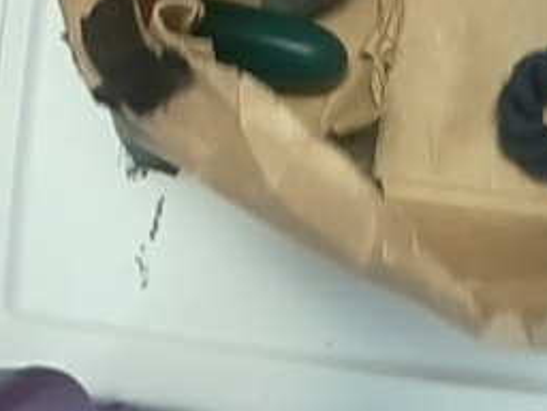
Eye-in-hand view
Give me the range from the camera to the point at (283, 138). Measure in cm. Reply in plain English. Close to 14.6cm.
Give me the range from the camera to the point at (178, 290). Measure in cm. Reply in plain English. Close to 28.1cm.
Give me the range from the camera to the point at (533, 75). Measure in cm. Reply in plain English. Close to 24.1cm.
